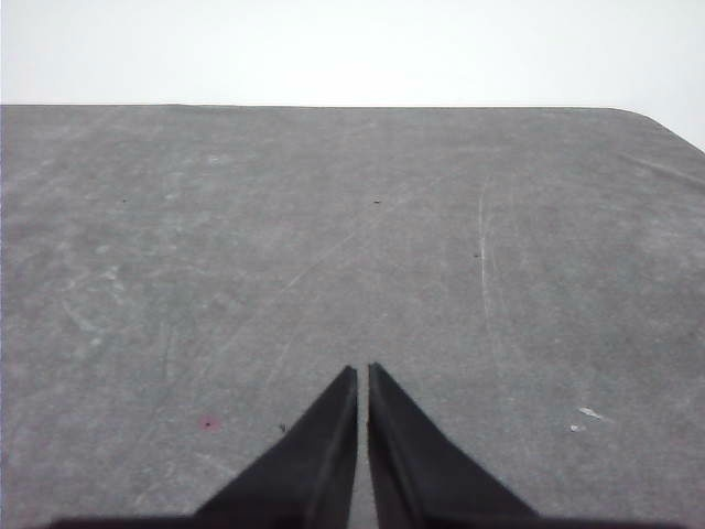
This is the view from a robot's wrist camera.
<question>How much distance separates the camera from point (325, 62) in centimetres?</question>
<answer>64.8 cm.</answer>
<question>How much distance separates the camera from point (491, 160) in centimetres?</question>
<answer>54.1 cm.</answer>
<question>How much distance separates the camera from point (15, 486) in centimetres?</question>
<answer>21.8 cm.</answer>
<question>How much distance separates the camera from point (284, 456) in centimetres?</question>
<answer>8.1 cm.</answer>
